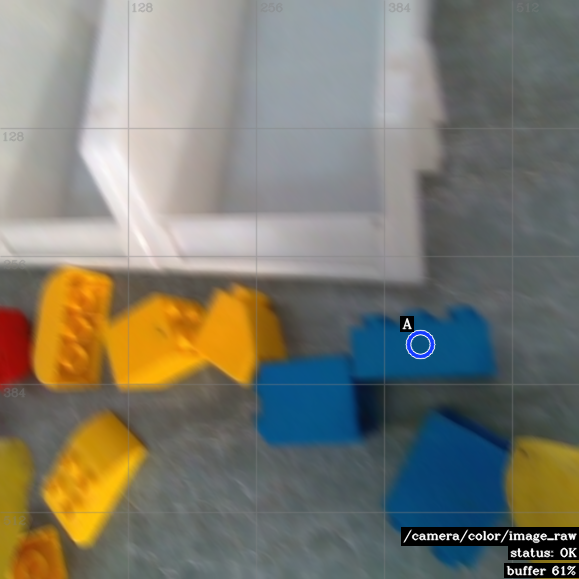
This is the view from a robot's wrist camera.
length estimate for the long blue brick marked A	4.7 cm
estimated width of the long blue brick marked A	2.4 cm
